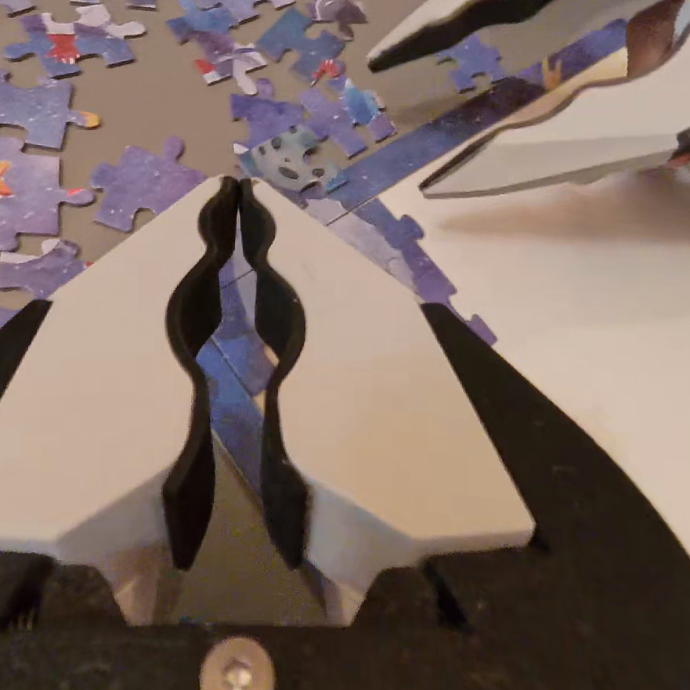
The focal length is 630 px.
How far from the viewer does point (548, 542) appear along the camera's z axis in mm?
72

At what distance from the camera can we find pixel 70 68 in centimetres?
18.6

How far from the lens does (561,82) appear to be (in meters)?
0.286

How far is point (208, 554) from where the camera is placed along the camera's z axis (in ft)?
0.531

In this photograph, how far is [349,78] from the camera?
9.32 inches

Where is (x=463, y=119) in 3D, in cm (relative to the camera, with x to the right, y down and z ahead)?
(4.5, -9.3, 25.3)

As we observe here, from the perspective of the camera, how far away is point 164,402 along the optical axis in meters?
0.079

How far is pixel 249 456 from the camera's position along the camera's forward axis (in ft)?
0.569

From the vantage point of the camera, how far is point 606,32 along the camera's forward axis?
0.313 metres

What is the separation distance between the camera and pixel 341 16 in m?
0.247

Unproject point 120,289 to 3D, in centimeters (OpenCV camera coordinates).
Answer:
(-3.6, -0.9, 9.4)

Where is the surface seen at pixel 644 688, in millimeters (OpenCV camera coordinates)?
(24, 28, 63)
